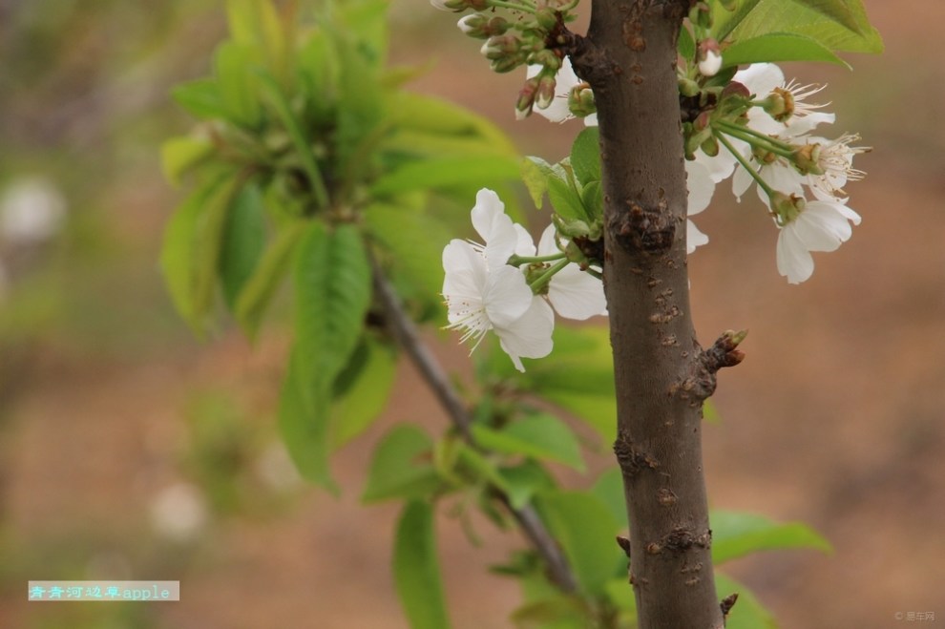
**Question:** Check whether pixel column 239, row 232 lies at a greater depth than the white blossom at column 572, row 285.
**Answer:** yes

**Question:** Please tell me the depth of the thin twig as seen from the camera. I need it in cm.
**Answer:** The thin twig sits 48.8 cm from the camera.

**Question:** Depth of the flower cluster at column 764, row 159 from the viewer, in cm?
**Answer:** The flower cluster at column 764, row 159 is at a depth of 32.6 cm.

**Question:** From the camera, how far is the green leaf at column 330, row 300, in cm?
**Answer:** The green leaf at column 330, row 300 has a depth from the camera of 45.7 cm.

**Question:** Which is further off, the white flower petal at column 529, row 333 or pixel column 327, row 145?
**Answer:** Measured from the camera, the farther of the white flower petal at column 529, row 333 and pixel column 327, row 145 is pixel column 327, row 145.

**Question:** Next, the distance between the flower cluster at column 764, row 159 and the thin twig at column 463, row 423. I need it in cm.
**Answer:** The real-world distance between the flower cluster at column 764, row 159 and the thin twig at column 463, row 423 is approximately 18.9 cm.

